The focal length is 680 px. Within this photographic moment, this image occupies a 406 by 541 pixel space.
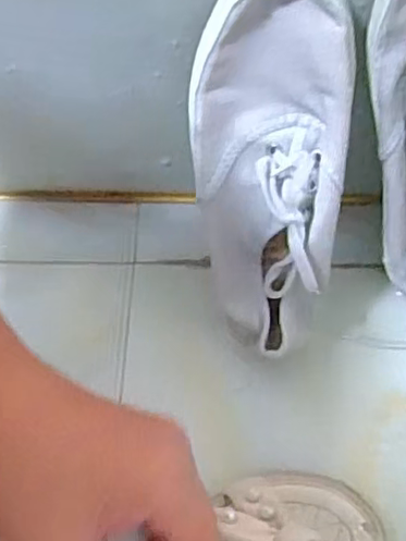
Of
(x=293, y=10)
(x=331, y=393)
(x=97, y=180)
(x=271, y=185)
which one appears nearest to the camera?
(x=293, y=10)

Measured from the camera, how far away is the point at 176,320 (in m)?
0.427

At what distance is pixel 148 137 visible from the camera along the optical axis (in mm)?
415

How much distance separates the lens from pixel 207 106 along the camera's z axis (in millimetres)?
346

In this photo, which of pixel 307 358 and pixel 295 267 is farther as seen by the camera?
pixel 307 358

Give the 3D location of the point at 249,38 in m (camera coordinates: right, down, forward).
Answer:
(0.022, -0.107, 0.329)

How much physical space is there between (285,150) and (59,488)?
0.687ft

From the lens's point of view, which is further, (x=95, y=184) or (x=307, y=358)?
(x=95, y=184)

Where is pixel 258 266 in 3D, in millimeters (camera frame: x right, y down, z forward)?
(31, -2, 376)

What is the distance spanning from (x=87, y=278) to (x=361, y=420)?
196 millimetres

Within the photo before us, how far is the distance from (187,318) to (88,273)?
0.241 ft

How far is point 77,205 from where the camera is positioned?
1.543 feet

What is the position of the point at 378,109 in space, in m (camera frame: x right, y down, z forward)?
(0.086, -0.078, 0.341)

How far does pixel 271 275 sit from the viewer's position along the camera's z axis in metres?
0.368

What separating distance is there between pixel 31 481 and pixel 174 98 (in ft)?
0.799

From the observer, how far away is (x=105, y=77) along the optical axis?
0.382 meters

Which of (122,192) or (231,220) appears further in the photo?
(122,192)

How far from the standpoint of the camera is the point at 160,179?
45.0 cm

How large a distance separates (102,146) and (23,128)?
0.154ft

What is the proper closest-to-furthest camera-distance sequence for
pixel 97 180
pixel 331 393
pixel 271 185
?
1. pixel 271 185
2. pixel 331 393
3. pixel 97 180

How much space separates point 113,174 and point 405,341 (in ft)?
0.698

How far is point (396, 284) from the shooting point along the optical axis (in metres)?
0.410

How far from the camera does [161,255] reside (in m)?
0.447
